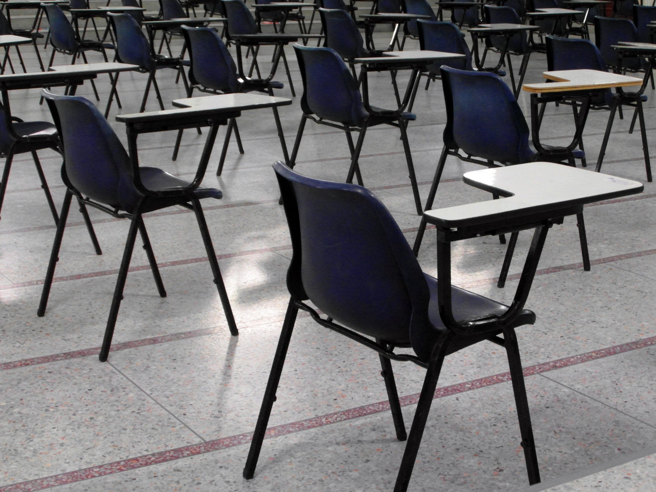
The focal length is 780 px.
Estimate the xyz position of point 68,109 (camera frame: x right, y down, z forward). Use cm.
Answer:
(-79, -41, 238)

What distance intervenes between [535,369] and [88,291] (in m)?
1.64

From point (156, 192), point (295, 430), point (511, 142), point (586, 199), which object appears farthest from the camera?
point (511, 142)

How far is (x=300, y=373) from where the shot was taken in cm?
228

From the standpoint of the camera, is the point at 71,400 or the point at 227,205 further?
the point at 227,205

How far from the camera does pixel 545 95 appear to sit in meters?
3.16

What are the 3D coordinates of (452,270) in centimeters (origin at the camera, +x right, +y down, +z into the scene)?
(51, 10, 321)

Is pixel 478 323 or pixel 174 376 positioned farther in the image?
pixel 174 376

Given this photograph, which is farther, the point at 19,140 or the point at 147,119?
the point at 19,140

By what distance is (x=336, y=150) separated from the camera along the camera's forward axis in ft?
17.3

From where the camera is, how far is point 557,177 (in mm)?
1675

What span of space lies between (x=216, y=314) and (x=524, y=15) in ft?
24.0

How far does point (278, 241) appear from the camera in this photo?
3.47 m

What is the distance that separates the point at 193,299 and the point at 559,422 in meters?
1.40

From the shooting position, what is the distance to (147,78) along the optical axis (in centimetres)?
850

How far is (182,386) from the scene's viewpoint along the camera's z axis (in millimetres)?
2215

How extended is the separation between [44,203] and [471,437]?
288 centimetres

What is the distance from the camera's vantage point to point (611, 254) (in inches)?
129

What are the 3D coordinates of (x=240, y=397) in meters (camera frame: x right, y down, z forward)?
(-0.24, 0.42, 2.15)

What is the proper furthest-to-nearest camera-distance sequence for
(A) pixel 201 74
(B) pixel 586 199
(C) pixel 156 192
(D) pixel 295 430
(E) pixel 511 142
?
1. (A) pixel 201 74
2. (E) pixel 511 142
3. (C) pixel 156 192
4. (D) pixel 295 430
5. (B) pixel 586 199

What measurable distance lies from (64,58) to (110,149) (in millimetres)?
7824

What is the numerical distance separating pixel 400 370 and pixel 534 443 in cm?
59

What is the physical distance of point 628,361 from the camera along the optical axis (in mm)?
2320
